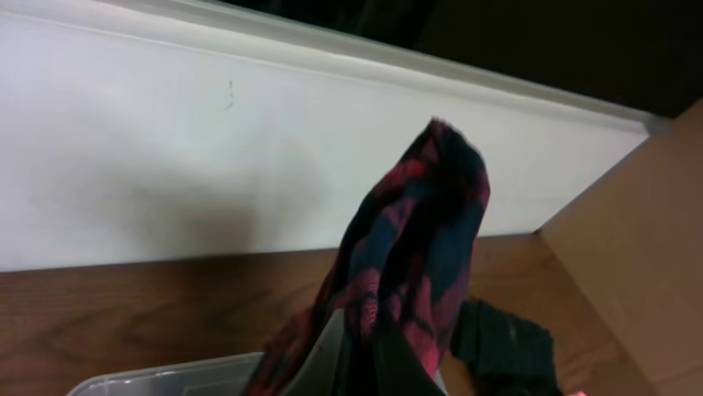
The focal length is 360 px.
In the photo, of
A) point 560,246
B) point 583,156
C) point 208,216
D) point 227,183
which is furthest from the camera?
point 560,246

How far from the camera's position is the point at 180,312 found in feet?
1.658

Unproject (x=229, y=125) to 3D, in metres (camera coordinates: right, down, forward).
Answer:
(-0.142, -0.082, 0.404)

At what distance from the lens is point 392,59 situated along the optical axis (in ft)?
1.425

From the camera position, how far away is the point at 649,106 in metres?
0.776

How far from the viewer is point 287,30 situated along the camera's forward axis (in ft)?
1.205

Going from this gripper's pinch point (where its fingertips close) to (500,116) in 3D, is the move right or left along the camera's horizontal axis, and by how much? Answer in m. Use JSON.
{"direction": "right", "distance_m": 0.232}

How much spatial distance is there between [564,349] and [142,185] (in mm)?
841

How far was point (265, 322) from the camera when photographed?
1.787 ft

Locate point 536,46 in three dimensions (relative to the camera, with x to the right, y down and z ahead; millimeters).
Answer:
(288, -239, 558)

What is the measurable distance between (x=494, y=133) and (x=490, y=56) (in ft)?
0.400

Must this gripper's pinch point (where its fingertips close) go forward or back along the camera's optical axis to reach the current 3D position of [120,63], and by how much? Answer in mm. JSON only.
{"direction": "forward", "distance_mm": 220}

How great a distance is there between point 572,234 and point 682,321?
27.7cm

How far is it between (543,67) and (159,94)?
0.578 meters

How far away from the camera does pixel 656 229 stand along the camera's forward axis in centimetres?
76.3

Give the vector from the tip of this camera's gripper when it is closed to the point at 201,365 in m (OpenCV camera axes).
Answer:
(-0.152, 0.134, 0.260)

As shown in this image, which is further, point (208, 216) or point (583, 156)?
point (583, 156)

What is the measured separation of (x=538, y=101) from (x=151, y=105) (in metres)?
0.554

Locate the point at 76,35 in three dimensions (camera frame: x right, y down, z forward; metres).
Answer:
(-0.227, -0.133, 0.289)

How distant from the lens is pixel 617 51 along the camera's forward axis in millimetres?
618

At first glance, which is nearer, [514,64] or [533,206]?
[514,64]

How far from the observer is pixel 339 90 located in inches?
16.52

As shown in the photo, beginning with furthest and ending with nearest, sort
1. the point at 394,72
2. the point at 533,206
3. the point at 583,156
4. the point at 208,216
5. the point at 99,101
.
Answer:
the point at 533,206, the point at 583,156, the point at 208,216, the point at 394,72, the point at 99,101

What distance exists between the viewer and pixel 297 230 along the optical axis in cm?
60.8

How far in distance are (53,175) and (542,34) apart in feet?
2.214

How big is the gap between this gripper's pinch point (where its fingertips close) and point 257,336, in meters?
0.484

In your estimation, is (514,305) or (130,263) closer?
(130,263)
